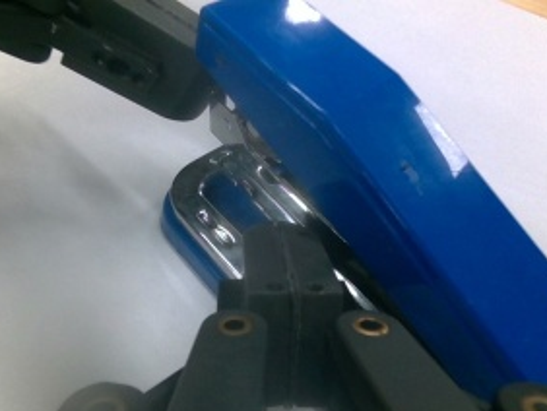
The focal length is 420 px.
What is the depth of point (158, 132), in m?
0.165
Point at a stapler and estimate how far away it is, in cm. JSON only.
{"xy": [408, 266], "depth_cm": 7.7}
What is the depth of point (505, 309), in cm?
7.3
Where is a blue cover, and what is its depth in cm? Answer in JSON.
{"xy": [503, 322], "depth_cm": 7.2}
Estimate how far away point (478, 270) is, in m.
0.075
